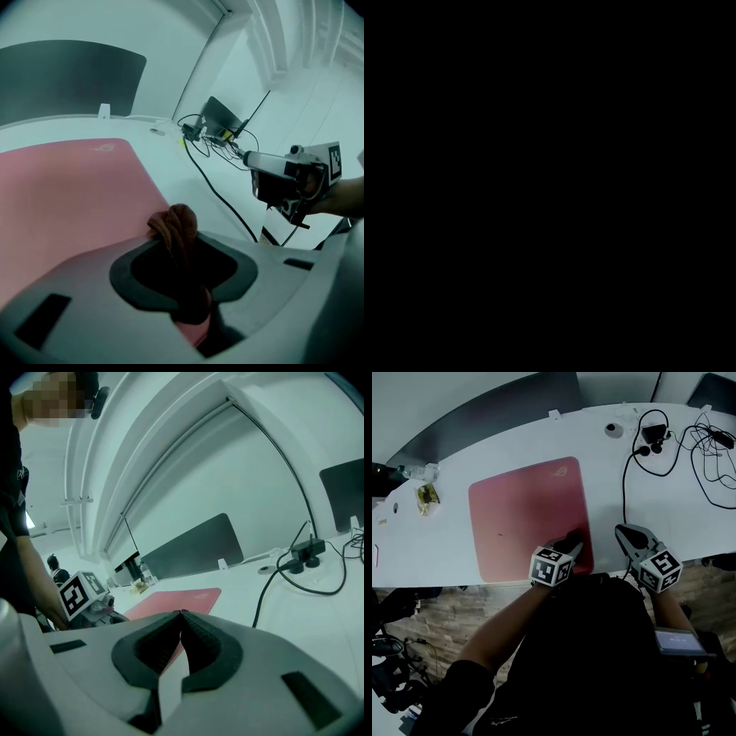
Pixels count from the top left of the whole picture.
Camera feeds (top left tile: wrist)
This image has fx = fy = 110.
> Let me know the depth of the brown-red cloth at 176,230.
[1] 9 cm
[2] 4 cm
[1]
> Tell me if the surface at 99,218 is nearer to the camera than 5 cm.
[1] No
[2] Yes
[1]
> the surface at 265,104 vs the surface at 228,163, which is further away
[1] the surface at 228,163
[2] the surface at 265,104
[2]
